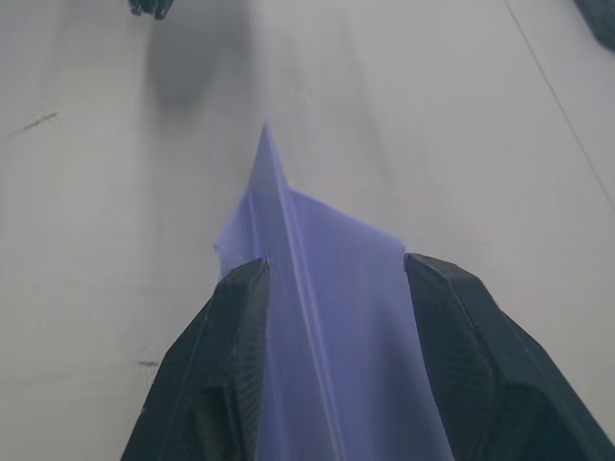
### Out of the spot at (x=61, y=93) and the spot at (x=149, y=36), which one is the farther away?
Probably the spot at (x=149, y=36).

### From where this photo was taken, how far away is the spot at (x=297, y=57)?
I'd say 23.1 centimetres.

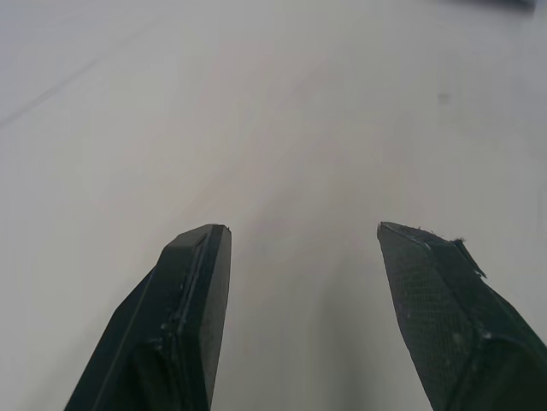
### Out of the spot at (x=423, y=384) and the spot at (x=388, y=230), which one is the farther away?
Probably the spot at (x=388, y=230).

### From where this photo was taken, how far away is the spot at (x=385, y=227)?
I'd say 9.4 centimetres.

